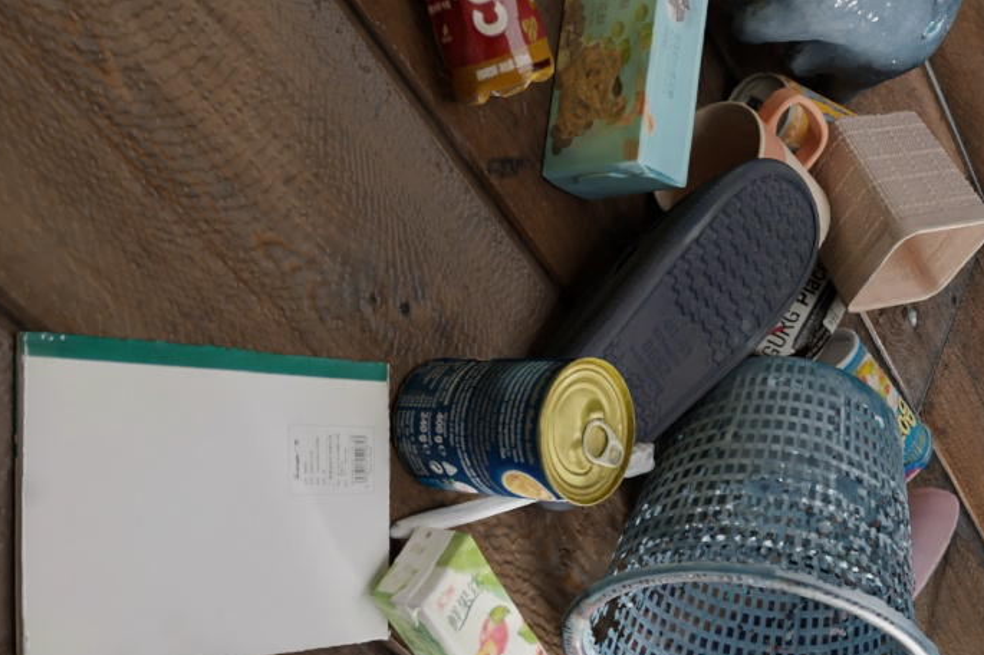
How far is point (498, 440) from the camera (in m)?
0.66
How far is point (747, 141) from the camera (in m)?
0.85
